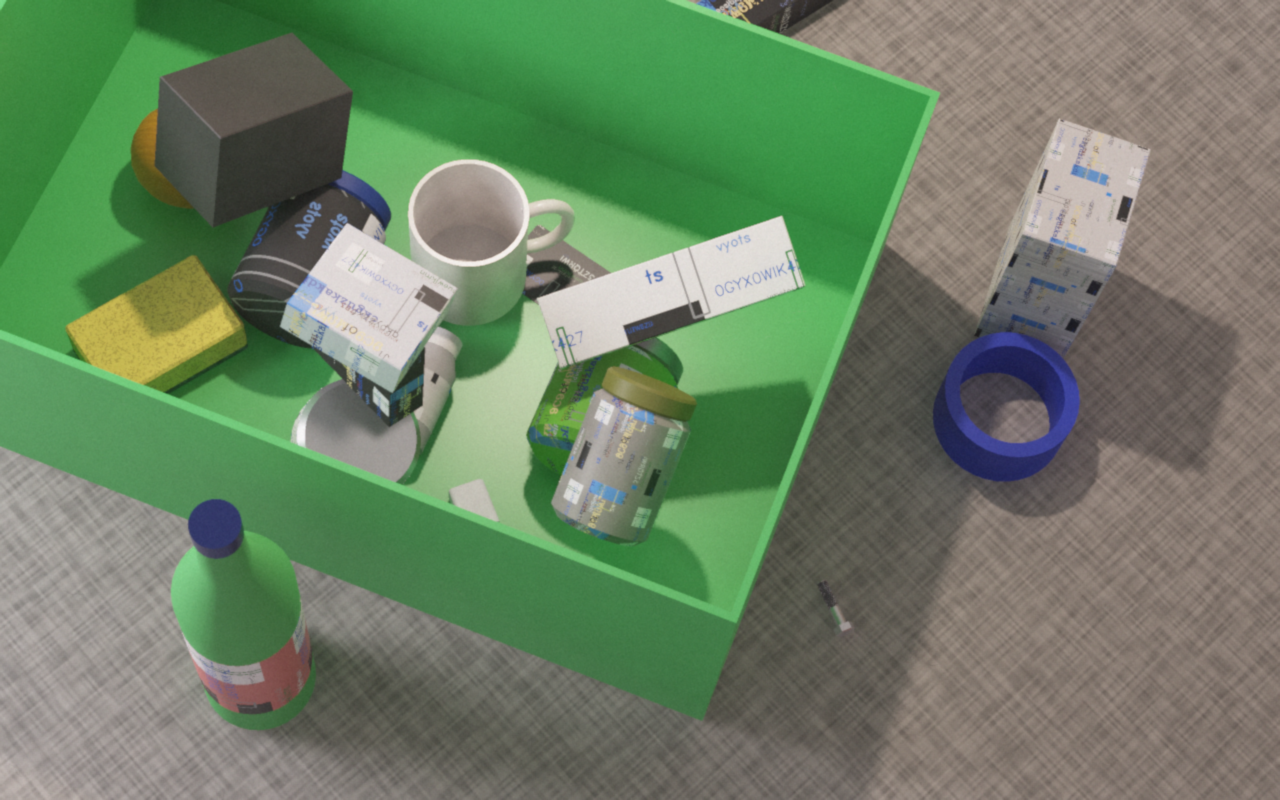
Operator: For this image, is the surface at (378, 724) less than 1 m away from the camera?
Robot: No
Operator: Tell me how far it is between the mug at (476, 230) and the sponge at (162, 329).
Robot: Approximately 0.24 m
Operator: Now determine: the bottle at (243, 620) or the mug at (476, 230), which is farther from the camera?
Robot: The mug
